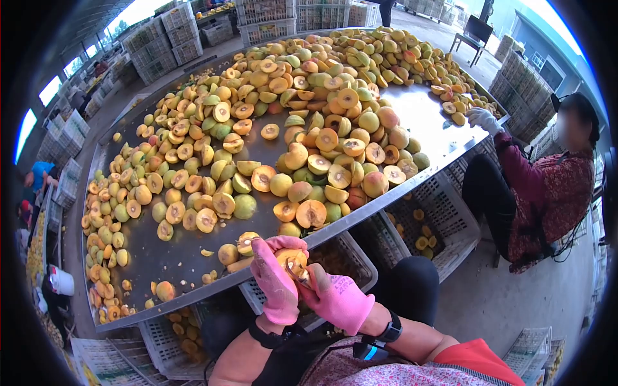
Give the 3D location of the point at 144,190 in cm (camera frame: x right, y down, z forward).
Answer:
(-54.2, -2.6, 45.2)

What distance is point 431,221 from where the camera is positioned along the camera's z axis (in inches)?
32.40

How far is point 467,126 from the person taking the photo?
1.990ft

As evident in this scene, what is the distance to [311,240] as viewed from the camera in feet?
1.303

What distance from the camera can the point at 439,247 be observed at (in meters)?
0.803

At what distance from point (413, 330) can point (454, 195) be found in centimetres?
57.6

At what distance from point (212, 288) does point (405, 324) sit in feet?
1.269

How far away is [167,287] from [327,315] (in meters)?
0.423

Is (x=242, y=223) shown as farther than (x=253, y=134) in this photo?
No

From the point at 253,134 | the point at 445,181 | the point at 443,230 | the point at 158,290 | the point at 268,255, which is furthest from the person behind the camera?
the point at 443,230

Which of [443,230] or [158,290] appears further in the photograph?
[443,230]

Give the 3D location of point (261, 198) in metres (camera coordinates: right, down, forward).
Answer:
(-0.148, 0.000, 0.521)

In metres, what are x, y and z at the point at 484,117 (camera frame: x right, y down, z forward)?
(0.599, -0.289, 0.471)

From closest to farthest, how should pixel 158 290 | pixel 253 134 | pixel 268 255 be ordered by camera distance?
pixel 268 255
pixel 158 290
pixel 253 134

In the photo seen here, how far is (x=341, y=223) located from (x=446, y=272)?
43.3 centimetres

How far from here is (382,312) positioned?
277 mm

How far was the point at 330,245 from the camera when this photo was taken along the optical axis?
78.6 cm

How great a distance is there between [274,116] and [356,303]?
59.8 centimetres

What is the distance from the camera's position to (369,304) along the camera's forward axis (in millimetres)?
275

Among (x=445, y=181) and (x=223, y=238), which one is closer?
(x=223, y=238)

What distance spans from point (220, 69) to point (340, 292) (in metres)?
1.088

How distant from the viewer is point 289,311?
0.265 metres

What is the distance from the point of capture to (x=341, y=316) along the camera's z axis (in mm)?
260
